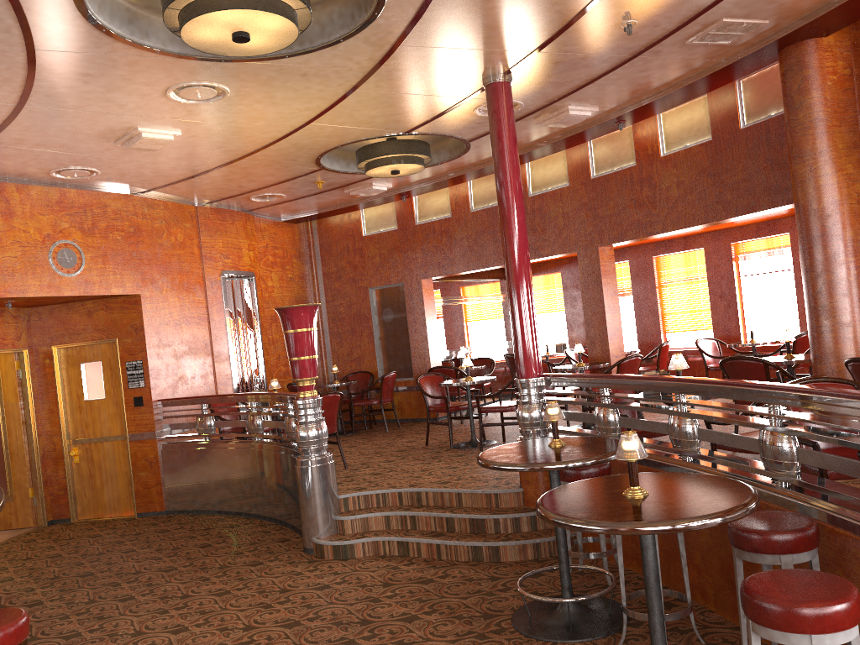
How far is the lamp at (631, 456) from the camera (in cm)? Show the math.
Opposite edges: (631, 430), (631, 500)
Actual span: about 27.8 cm
Apparent span = 500 - 430 = 70 px
Focal length: about 740 px
Depth = focal length * actual span / apparent span = 740 * 27.8 / 70 = 293.9 cm
